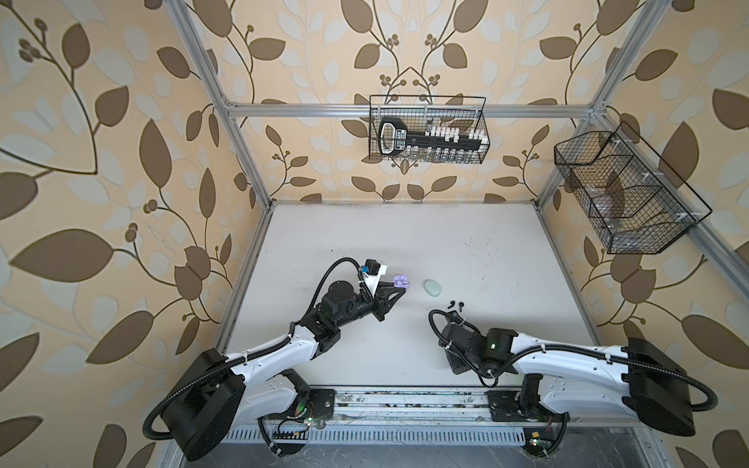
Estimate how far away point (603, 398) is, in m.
0.51
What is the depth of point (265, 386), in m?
0.58
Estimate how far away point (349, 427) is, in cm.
72.2
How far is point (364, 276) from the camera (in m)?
0.69
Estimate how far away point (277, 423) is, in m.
0.73
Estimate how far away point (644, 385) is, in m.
0.41
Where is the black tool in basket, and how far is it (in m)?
(394, 137), 0.848 m
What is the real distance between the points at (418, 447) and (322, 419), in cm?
24.6
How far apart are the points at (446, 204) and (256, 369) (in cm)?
94.3
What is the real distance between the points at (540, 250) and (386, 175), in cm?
65.2
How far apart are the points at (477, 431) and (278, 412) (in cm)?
48.3
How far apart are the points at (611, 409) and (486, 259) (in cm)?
59.0
